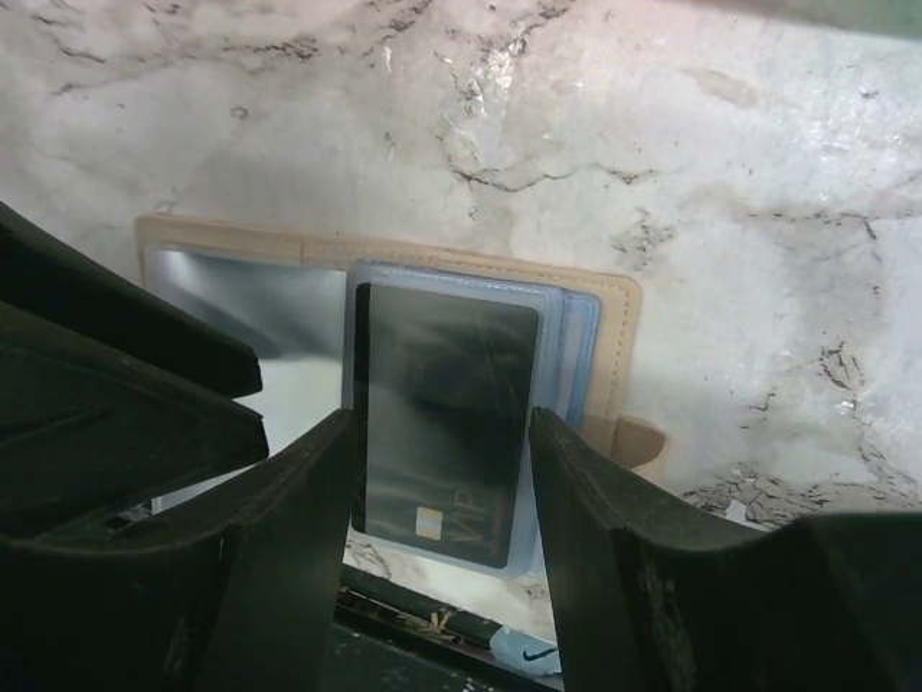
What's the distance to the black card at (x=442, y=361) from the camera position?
From the lens, the black card at (x=442, y=361) is about 16.5 centimetres away.

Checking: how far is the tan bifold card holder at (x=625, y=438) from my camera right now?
The photo places the tan bifold card holder at (x=625, y=438) at a depth of 16.9 centimetres.

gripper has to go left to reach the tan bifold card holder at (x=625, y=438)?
no

